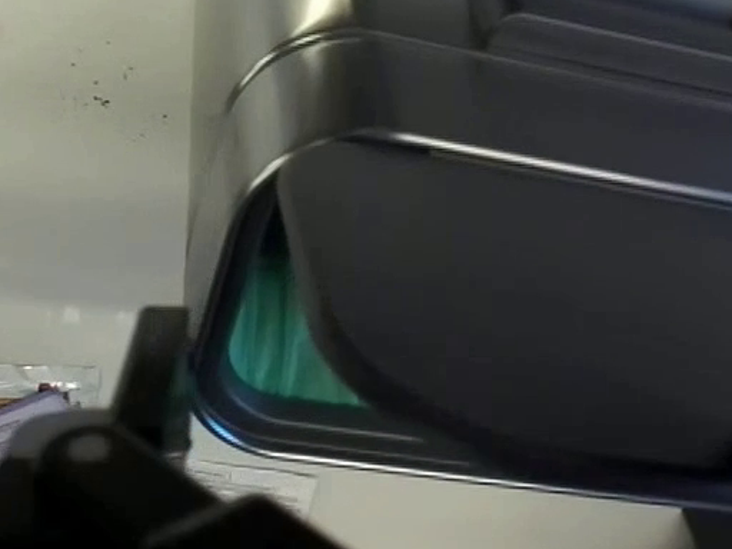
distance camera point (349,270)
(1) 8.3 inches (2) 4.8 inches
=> 1
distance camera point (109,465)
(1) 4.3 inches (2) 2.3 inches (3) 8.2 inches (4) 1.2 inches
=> 1
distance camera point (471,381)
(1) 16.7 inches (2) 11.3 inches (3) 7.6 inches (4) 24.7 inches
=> 3
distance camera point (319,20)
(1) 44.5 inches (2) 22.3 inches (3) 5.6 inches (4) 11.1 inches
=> 4
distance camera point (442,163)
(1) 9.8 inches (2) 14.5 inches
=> 1
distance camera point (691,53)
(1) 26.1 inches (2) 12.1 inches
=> 2
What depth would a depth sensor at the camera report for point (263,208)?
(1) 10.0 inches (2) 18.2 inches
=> 1
